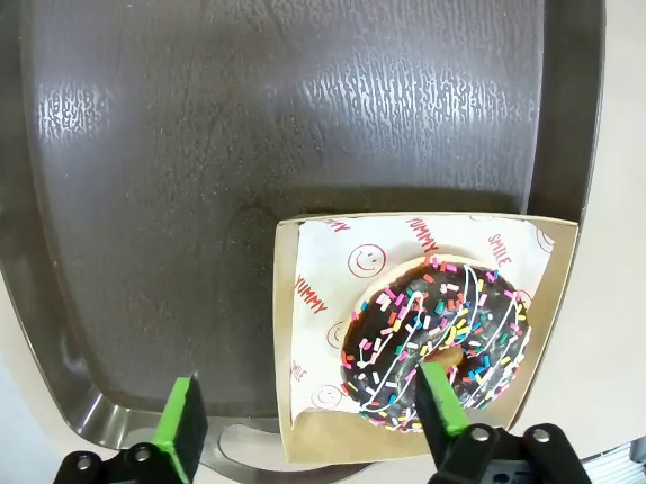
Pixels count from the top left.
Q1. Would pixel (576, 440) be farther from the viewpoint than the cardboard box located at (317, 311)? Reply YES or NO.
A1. YES.

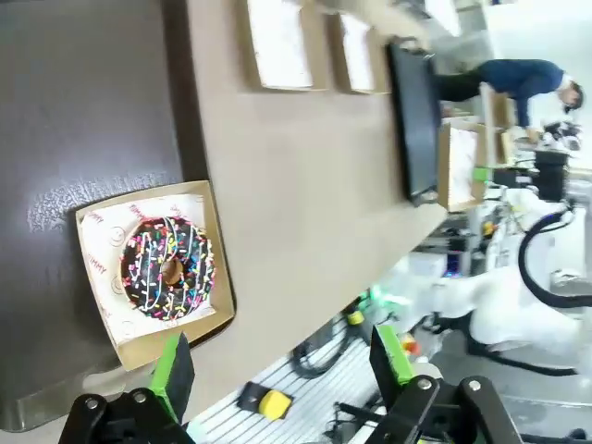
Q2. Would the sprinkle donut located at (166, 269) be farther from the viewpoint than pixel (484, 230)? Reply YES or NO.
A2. NO.

